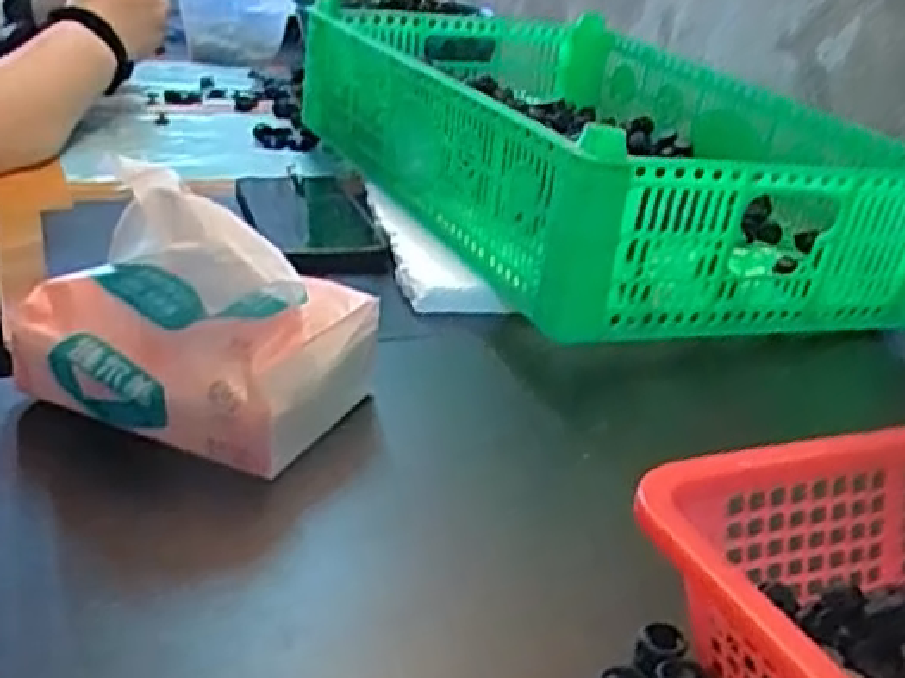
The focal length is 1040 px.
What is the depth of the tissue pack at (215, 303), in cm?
46.0
